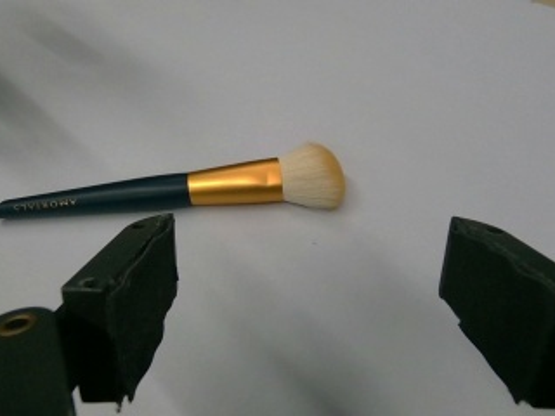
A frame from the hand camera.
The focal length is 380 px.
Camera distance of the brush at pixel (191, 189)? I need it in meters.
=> 0.188 meters
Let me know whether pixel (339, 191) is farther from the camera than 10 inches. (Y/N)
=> N
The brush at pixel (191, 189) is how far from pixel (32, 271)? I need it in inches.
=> 3.3 inches
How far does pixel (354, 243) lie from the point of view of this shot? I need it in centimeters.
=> 18.4 centimeters
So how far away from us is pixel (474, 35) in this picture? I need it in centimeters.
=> 28.9 centimeters
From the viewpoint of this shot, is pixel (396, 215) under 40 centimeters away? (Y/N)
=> Y
